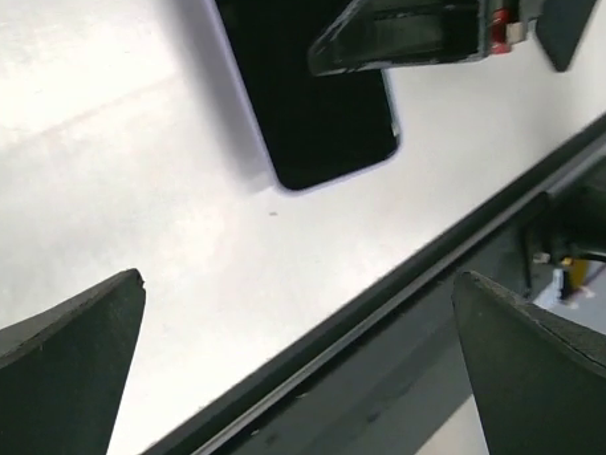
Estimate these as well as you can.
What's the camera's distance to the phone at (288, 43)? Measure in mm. 246
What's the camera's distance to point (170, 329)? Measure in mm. 275
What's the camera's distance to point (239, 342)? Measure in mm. 306
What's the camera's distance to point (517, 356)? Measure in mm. 106
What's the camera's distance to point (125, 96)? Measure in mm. 240
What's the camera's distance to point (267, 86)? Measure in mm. 251
